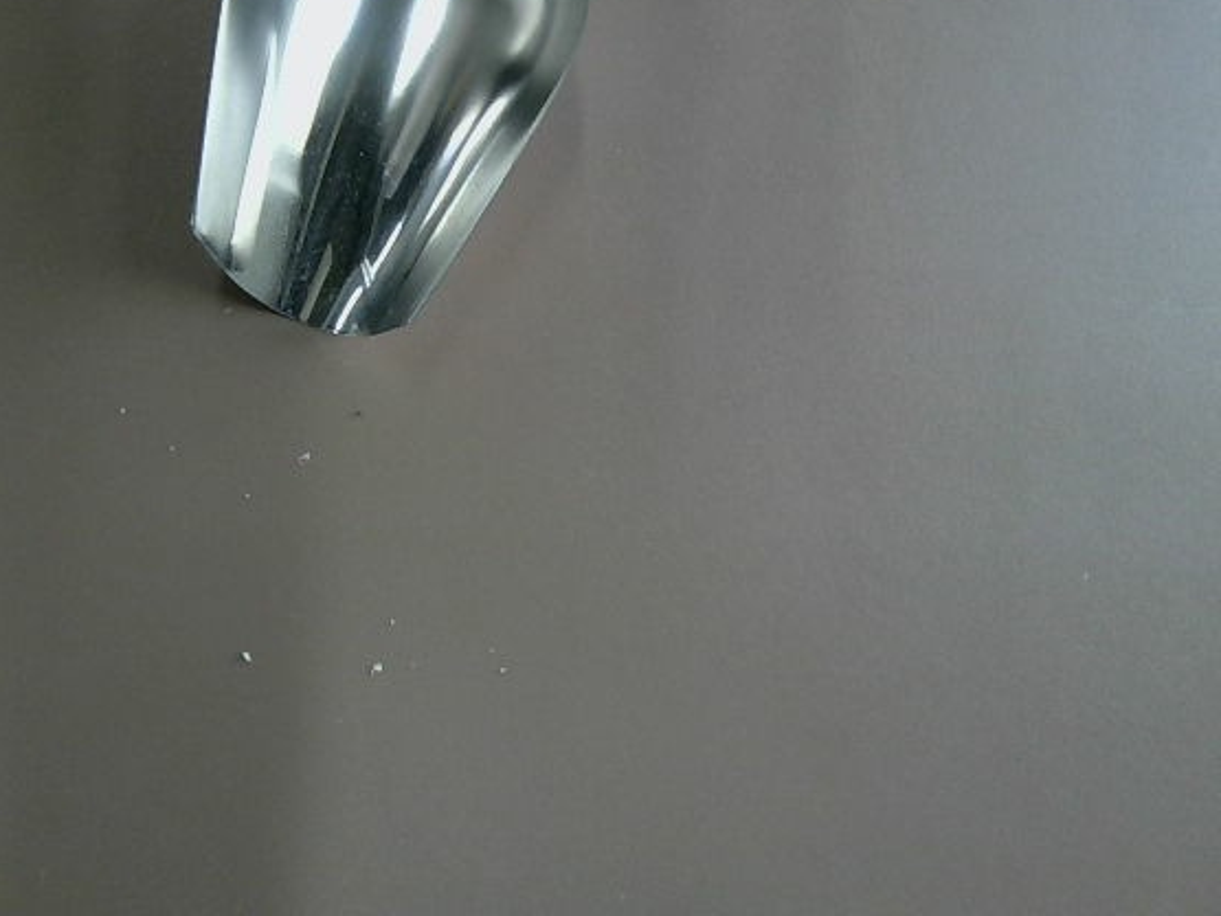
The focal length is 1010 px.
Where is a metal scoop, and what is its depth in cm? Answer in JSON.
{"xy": [391, 80], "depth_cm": 28.6}
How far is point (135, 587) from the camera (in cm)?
30.6
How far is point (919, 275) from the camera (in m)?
0.316
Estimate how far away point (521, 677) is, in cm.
31.0
